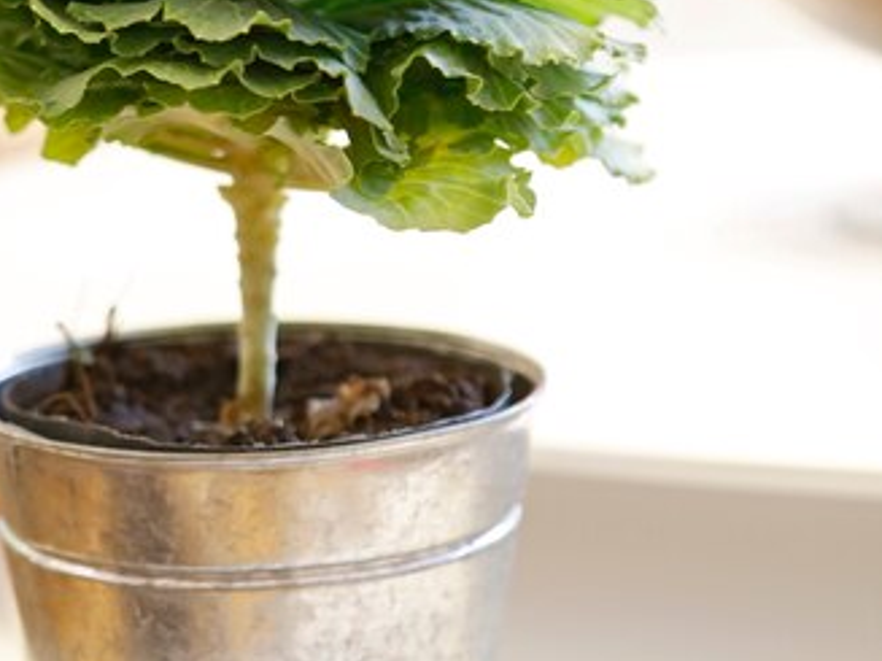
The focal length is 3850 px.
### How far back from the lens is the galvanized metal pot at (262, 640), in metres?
0.915m

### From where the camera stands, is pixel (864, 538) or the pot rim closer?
the pot rim

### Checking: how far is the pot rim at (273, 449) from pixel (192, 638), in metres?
0.051m

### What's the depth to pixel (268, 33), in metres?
0.882m

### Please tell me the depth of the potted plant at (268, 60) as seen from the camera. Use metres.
0.876m

